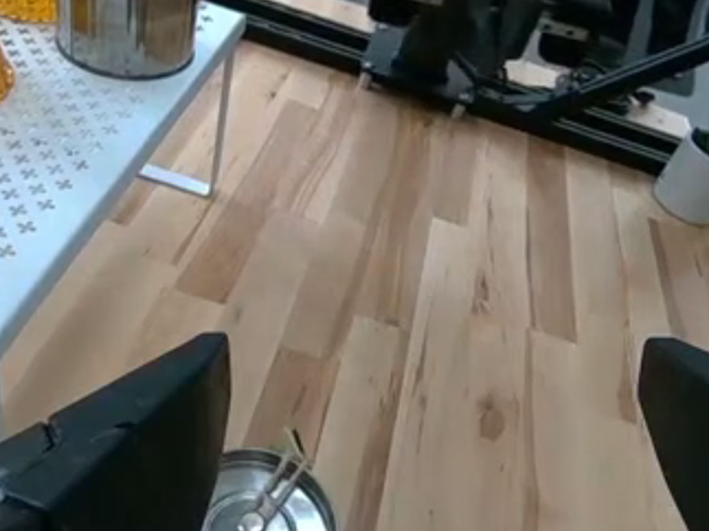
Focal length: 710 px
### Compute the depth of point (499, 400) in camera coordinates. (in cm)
Its depth is about 50.2 cm.

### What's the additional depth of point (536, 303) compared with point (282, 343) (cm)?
Around 9.6 cm deeper.

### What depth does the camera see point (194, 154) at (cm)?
It's about 61.3 cm away.

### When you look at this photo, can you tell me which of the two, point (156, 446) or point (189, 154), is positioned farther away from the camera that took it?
point (189, 154)

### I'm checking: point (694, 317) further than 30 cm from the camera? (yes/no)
yes

